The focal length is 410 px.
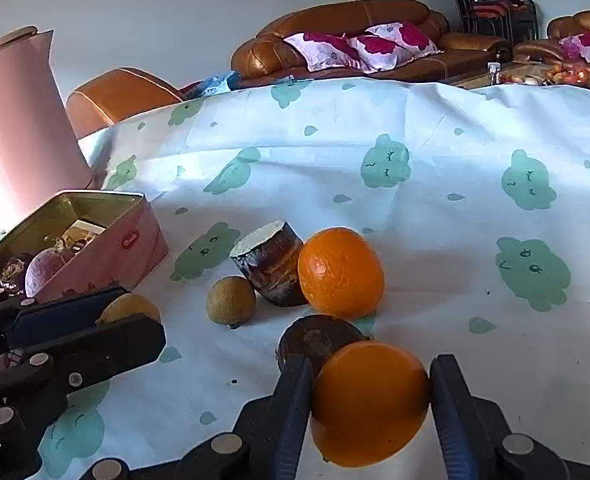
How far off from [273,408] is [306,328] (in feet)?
0.270

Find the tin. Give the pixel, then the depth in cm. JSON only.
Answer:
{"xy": [125, 236], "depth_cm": 26.7}

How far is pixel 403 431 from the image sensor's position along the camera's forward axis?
0.103 meters

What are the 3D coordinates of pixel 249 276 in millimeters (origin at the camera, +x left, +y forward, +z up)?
(25, 219, -19)

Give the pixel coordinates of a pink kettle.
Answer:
[8,123]

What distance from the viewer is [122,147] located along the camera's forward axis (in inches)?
19.17

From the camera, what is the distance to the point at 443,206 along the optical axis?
0.915 ft

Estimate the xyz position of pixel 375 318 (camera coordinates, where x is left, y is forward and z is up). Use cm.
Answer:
(-4.1, 20.1, -4.0)

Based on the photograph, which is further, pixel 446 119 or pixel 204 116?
pixel 204 116

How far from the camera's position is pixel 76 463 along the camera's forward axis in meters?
0.160

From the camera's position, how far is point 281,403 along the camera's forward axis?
9.3 cm

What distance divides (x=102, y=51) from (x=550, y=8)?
3883 mm

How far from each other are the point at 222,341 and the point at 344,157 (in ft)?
0.701

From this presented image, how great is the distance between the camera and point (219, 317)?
21.6cm

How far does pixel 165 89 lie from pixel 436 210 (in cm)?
129.3

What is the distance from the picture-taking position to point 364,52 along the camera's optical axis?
2.411 m

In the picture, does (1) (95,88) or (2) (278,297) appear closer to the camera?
(2) (278,297)

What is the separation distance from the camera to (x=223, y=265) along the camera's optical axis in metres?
0.273

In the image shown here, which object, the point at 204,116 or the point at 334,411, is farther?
the point at 204,116
